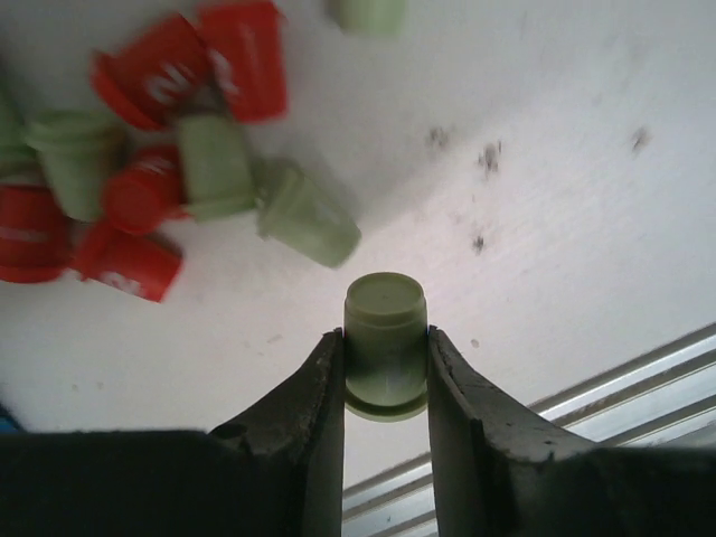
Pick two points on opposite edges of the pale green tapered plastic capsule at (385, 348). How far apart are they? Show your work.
True span ~ 4.7 cm
Edge pixels: (385, 273), (385, 421)
Span in pixels = 421 - 273 = 148 px
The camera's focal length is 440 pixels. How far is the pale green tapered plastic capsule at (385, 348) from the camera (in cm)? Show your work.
Depth = focal length * true span / span in pixels = 440 * 4.7 / 148 = 14.0 cm
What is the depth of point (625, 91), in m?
0.188
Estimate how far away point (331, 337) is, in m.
0.134
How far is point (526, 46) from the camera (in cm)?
18.4
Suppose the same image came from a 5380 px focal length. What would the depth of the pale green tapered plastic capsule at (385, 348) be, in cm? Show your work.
Depth = focal length * true span / span in pixels = 5380 * 4.7 / 148 = 170.9 cm
